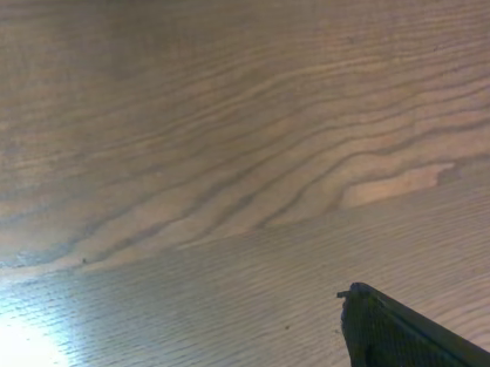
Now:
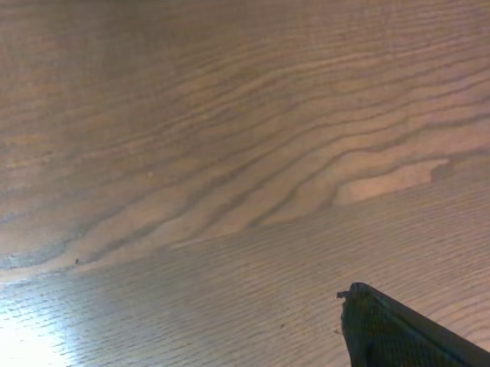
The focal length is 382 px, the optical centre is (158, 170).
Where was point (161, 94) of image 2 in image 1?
[169, 95]
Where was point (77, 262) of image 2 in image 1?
[84, 261]
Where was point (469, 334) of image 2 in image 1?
[474, 338]
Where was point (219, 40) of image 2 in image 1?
[228, 42]
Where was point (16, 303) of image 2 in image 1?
[23, 301]
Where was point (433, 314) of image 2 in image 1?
[437, 318]
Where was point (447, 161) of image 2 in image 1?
[453, 165]
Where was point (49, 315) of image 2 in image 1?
[56, 314]
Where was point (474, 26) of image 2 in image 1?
[481, 31]
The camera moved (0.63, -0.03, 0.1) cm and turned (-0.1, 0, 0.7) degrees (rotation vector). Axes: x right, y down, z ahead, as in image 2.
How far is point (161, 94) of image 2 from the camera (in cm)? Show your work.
In image 1: (169, 95)
Lens distortion: small
With the camera's turn undone = (169, 95) rotated by (0.1, 0, -0.7) degrees = (168, 94)
Shift in x = 168 - 161 = 7 px, too small to triangulate
Depth by eye ~ 29.3 cm
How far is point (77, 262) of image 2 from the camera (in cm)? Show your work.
In image 1: (84, 261)
Lens distortion: small
With the camera's turn undone = (84, 261) rotated by (0.1, 0, -0.7) degrees = (85, 261)
Shift in x = 85 - 77 = 8 px, too small to triangulate
Depth by eye ~ 28.3 cm
